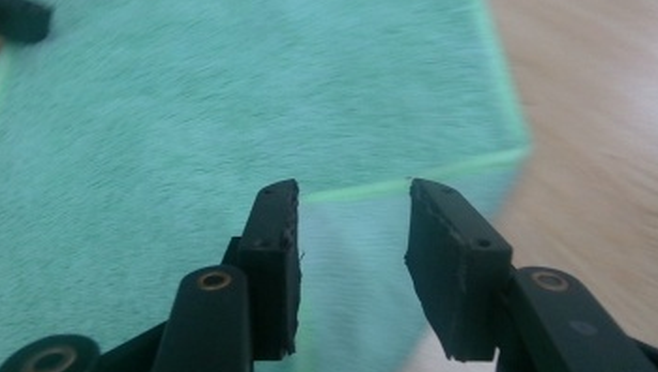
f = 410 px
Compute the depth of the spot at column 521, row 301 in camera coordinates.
0.066 m.
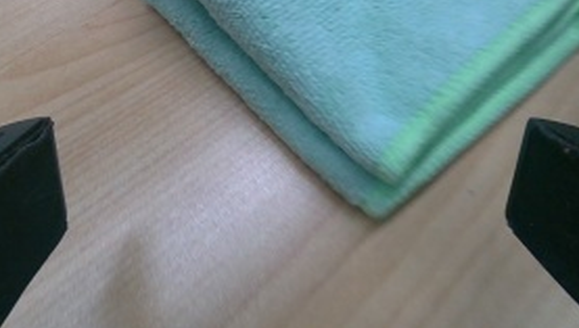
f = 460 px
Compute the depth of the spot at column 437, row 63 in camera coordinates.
0.131 m.
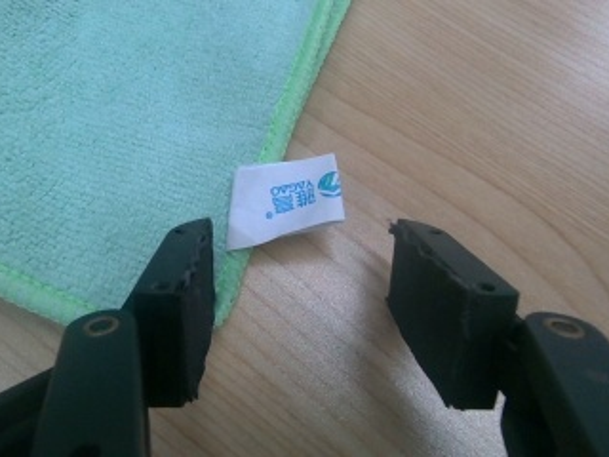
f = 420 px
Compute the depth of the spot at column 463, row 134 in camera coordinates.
0.136 m.
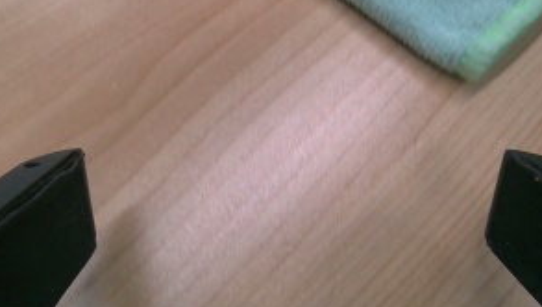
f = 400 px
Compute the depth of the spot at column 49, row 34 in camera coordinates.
0.132 m.
